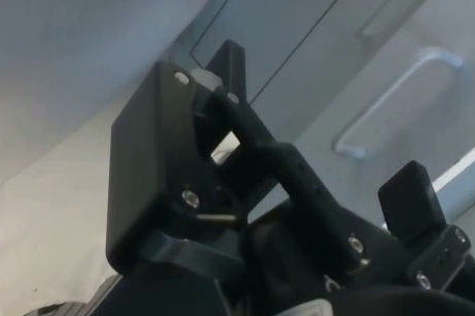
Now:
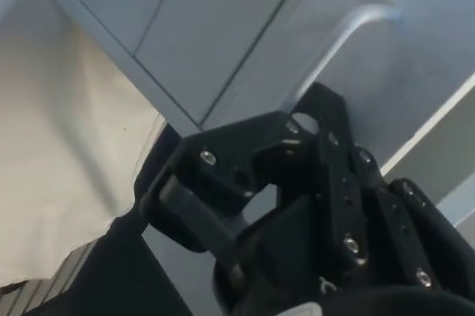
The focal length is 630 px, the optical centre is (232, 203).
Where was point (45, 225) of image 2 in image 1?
[97, 251]
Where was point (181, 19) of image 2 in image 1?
[293, 88]
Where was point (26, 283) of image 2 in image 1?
[62, 305]
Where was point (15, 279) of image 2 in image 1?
[57, 300]
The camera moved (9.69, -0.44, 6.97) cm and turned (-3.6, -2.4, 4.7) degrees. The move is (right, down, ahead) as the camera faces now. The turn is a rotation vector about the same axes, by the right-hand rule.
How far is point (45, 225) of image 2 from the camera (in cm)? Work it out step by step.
Same point in image 1: (97, 251)
Lens distortion: small
Without the rotation = (97, 251) rotated by (3.6, 2.4, -4.7) degrees = (127, 221)
Parallax in x = 127 - 45 = 82 px
Pixels from centre = 127 - 232 = -105 px
Depth = (focal length * move right - pixels from centre * move ahead) / parallax = (630 * 9.69 - (-105) * 6.97) / 82 = (6104.7 - (-731.85)) / 82 = 6836.55 / 82 = 83.4 cm
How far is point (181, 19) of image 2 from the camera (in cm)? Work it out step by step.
Same point in image 1: (293, 88)
Lens distortion: small
Without the rotation = (293, 88) rotated by (3.6, 2.4, -4.7) degrees = (309, 40)
Parallax in x = 309 - 181 = 128 px
Pixels from centre = 309 - 232 = 77 px
Depth = (focal length * move right - pixels from centre * move ahead) / parallax = (630 * 9.69 - 77 * 6.97) / 128 = (6104.7 - 536.69) / 128 = 5568.01 / 128 = 43.5 cm
